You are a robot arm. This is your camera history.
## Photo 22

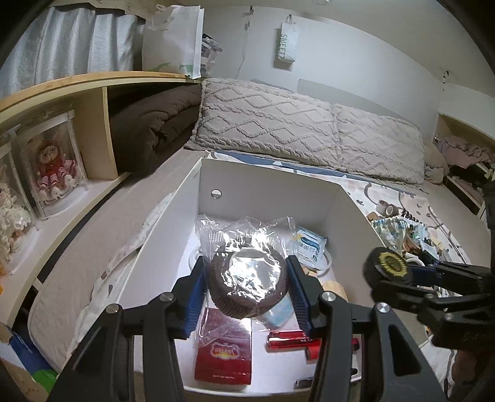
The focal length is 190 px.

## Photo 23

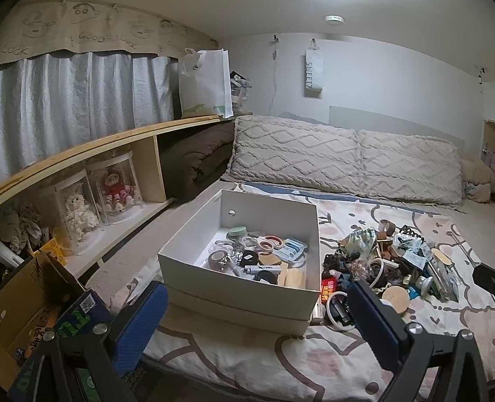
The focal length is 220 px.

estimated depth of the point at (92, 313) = 21.3 centimeters
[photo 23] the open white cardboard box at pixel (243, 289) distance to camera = 27.1 centimeters
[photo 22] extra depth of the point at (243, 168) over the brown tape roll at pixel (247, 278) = 19.5 centimeters
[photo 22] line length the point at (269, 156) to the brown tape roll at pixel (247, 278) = 64.9 centimeters
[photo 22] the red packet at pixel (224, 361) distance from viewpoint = 13.2 centimeters
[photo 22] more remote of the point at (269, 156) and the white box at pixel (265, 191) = The point at (269, 156)
